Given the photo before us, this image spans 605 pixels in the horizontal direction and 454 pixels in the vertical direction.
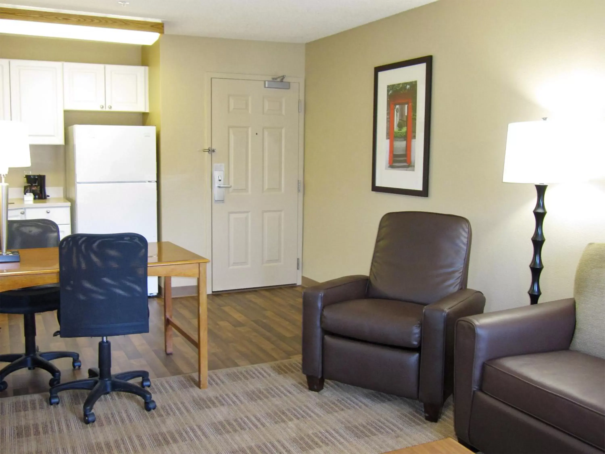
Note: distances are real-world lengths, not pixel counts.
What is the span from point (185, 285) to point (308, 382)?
2.53 meters

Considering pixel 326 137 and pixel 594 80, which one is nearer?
pixel 594 80

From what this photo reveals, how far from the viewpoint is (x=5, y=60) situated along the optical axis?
199 inches

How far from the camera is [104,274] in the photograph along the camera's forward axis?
294 cm

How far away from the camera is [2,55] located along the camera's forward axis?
5387 millimetres

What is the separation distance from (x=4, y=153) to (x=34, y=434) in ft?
4.58

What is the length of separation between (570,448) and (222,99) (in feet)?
14.1

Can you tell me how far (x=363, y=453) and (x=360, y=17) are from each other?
326cm

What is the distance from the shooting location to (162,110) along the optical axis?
5363 mm

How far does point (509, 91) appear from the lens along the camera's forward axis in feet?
11.7

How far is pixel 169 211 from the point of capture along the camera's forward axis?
550 cm

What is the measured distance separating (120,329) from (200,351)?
53 cm

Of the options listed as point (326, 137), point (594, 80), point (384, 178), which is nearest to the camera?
point (594, 80)

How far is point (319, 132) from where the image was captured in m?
5.66

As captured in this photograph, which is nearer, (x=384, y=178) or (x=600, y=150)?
(x=600, y=150)

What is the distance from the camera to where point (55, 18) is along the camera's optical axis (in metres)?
4.52

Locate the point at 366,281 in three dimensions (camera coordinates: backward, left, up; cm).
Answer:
(-367, -39, -33)

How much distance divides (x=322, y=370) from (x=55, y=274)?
1477mm

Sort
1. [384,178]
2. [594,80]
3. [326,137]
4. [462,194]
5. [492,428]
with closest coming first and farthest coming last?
[492,428] → [594,80] → [462,194] → [384,178] → [326,137]

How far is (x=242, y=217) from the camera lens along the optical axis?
5793 millimetres

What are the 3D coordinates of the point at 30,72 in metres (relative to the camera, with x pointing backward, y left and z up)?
(-5.16, 2.32, 1.31)

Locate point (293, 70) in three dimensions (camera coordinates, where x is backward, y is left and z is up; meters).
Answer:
(-5.83, 0.09, 1.51)
